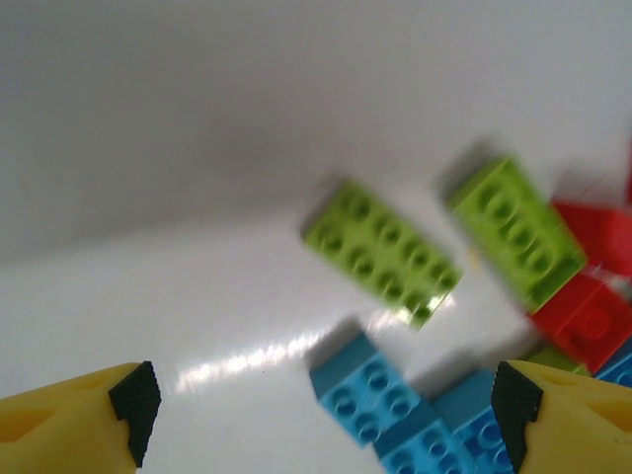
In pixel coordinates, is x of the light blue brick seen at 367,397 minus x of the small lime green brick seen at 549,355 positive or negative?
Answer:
Negative.
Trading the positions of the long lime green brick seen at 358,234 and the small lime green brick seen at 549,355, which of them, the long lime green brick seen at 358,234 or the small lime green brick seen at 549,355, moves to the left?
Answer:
The small lime green brick.
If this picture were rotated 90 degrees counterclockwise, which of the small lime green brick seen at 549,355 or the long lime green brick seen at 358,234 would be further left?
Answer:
The long lime green brick.
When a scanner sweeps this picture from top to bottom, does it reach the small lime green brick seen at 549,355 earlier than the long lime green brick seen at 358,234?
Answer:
No.
